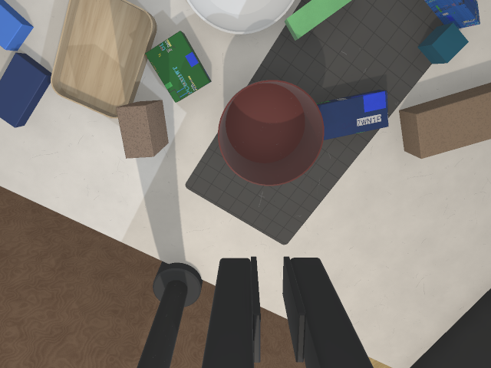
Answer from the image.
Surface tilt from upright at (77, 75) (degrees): 90
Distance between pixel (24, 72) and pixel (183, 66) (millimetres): 229
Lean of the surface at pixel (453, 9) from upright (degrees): 0
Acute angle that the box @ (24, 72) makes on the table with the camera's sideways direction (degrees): 50
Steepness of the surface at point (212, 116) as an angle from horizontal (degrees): 0
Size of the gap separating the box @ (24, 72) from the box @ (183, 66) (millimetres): 149
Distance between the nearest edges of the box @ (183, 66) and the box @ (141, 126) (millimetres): 22
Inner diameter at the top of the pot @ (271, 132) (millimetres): 134
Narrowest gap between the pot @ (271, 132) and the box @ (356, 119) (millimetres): 10
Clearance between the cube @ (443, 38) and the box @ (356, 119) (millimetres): 78
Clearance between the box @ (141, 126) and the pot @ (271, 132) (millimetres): 89
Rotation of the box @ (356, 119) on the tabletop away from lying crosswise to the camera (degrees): 12
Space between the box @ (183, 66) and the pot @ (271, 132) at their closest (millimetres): 39
